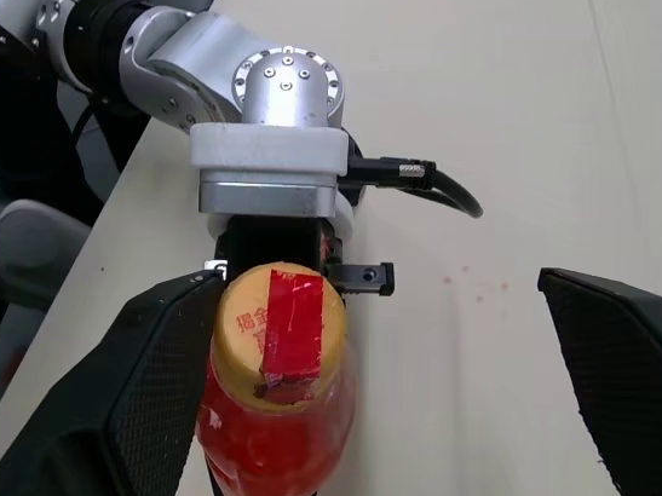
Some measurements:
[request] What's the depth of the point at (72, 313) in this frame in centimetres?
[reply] 30cm
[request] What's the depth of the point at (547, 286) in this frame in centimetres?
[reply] 10cm
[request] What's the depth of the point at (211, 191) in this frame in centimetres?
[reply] 15cm
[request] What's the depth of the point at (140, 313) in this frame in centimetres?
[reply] 8cm
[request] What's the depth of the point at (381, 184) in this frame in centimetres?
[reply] 16cm
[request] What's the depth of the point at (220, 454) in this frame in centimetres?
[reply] 13cm
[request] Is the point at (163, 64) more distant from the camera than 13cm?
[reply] yep
